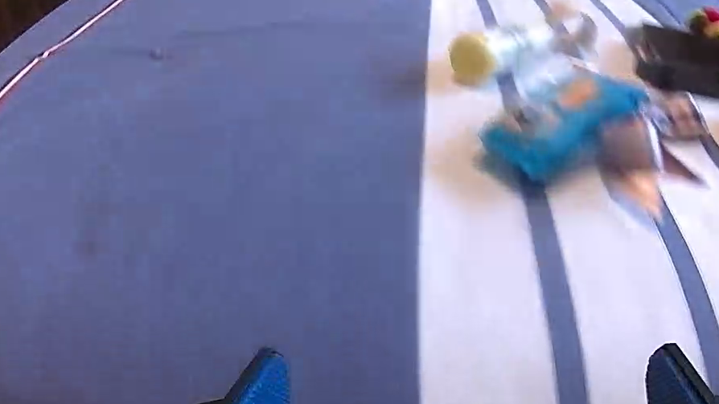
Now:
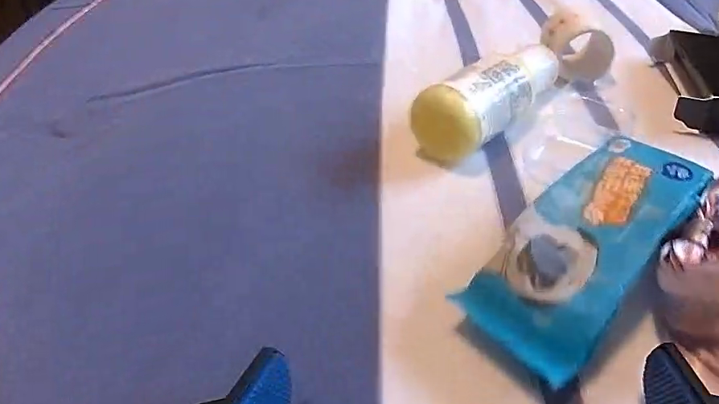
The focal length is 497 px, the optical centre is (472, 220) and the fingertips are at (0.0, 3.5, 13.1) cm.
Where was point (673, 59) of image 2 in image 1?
[643, 44]
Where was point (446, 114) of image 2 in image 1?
[474, 48]
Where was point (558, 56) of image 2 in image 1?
[556, 33]
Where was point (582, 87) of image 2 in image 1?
[571, 53]
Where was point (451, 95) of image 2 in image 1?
[478, 37]
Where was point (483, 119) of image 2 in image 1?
[499, 56]
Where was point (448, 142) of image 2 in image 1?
[474, 67]
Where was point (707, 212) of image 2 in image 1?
[643, 118]
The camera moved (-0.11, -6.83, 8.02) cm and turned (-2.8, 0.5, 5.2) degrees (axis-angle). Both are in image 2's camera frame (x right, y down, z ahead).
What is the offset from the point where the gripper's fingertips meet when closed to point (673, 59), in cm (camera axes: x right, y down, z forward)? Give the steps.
Match in image 1: (643, 44)
Lens distortion: too large to triangulate
Estimated depth ~ 23.7 cm
Right of the camera ~ 10.6 cm
Down from the camera ~ -8.5 cm
Offset = (right, down, depth) - fingertips = (10.6, -8.5, 23.7) - (0.0, 3.5, 13.1) = (10.6, -12.0, 10.6) cm
Is that point where the fingertips would close? no
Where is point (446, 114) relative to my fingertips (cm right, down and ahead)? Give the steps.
Match in image 1: (474, 48)
Lens distortion: too large to triangulate
Estimated depth ~ 18.1 cm
Right of the camera = (x - centre x) * depth / focal length = (446 - 472) * 18.1 / 497 = -0.9 cm
Down from the camera = (y - centre y) * depth / focal length = (114 - 220) * 18.1 / 497 = -3.9 cm
Offset = (right, down, depth) - fingertips = (-0.9, -3.9, 18.1) - (0.0, 3.5, 13.1) = (-0.9, -7.4, 5.0) cm
Is that point where the fingertips would close? no
